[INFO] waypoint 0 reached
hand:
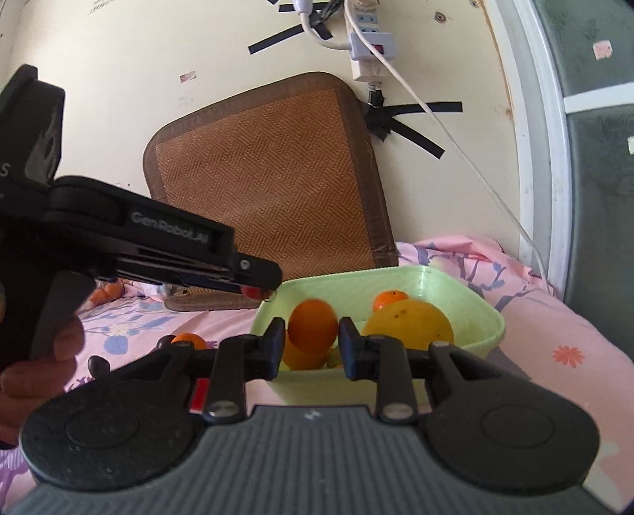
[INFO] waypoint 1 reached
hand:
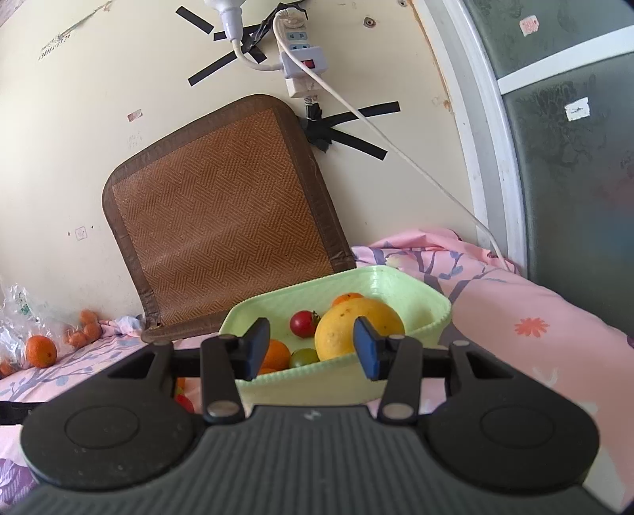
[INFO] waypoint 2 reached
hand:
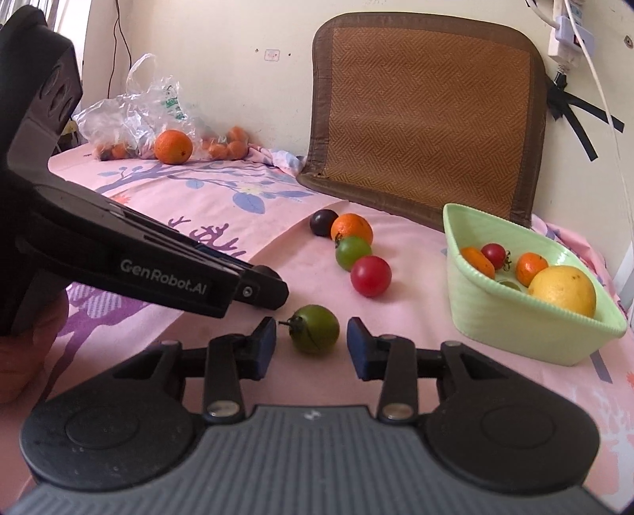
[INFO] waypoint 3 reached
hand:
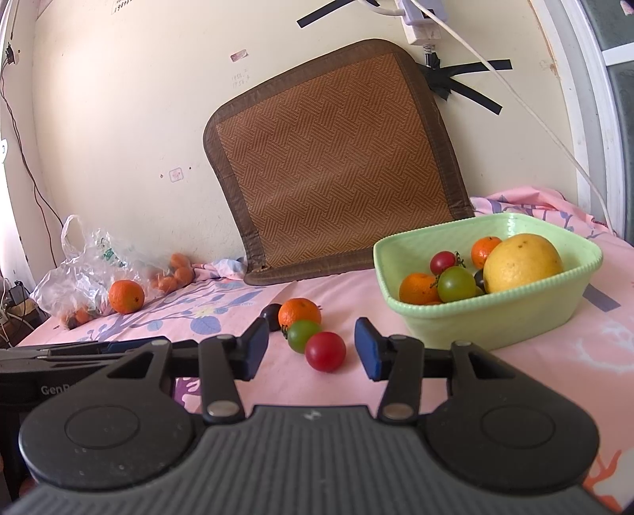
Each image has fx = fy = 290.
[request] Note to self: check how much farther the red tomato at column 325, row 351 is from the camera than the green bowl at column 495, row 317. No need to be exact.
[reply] 0.05 m
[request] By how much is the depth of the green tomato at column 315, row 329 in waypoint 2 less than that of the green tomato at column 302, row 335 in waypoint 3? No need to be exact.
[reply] 0.08 m
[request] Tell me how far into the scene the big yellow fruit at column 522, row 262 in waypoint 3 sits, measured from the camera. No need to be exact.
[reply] 0.15 m
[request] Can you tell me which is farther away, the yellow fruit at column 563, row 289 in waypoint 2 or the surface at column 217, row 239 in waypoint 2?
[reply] The surface at column 217, row 239 in waypoint 2
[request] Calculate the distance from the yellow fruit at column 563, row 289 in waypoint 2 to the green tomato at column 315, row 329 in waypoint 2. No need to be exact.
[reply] 0.17 m
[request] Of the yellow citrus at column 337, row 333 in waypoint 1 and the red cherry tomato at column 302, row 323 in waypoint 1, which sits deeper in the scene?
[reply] The red cherry tomato
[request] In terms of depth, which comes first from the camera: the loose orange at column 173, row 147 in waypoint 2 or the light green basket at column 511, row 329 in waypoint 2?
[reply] The light green basket
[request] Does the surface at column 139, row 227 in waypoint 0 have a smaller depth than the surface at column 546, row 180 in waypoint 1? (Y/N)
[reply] Y
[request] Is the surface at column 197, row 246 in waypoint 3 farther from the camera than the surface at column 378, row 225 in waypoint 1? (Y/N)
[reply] Y
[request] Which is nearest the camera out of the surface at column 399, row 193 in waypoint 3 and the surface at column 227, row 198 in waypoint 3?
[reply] The surface at column 399, row 193 in waypoint 3
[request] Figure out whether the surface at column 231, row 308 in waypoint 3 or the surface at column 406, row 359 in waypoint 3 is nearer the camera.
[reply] The surface at column 406, row 359 in waypoint 3
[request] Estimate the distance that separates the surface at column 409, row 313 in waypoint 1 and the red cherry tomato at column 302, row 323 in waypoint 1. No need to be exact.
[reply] 0.11 m
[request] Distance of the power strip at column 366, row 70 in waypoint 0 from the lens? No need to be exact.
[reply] 0.36 m
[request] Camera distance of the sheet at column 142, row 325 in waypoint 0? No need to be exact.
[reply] 0.36 m
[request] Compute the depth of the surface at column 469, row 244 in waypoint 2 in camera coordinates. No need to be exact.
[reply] 0.28 m
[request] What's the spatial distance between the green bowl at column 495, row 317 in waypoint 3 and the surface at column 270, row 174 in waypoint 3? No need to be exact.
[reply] 0.41 m
